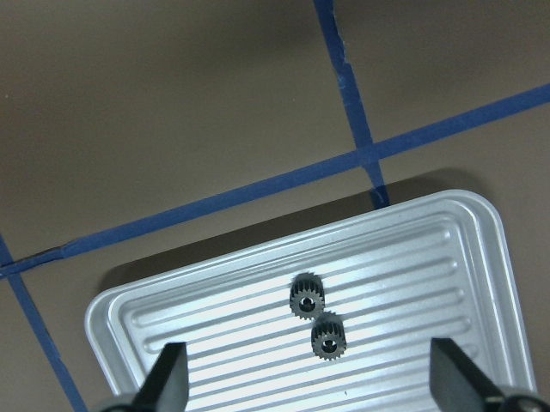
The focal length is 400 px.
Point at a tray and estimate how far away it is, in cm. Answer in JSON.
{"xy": [482, 223], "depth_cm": 23.0}
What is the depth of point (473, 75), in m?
0.218
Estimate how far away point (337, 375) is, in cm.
26.2
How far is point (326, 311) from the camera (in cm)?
25.2
